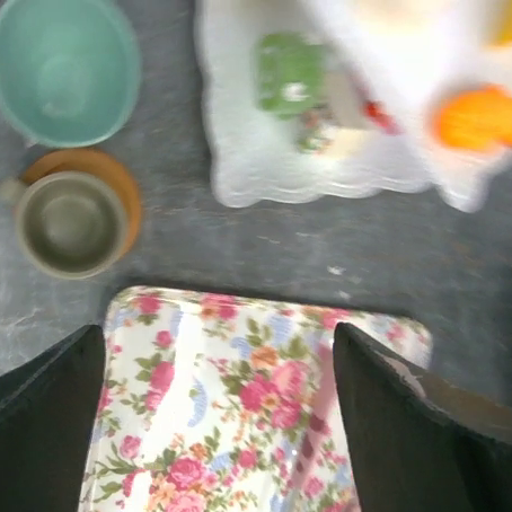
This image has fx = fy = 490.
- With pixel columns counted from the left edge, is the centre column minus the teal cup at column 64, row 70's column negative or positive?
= positive
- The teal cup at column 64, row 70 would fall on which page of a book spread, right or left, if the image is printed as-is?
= left
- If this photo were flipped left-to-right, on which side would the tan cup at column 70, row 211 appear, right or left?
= right
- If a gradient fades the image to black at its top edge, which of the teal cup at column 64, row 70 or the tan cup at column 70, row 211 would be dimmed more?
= the teal cup
